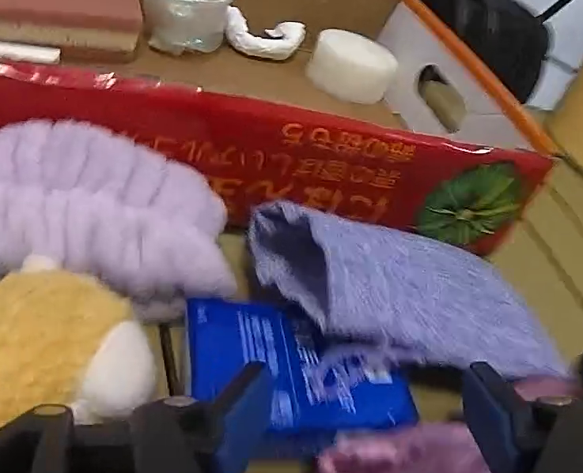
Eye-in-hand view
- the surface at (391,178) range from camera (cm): 25
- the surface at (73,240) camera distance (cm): 17
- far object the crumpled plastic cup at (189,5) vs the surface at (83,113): crumpled plastic cup at (189,5)
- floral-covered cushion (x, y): Not visible.
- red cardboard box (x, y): (185,143)
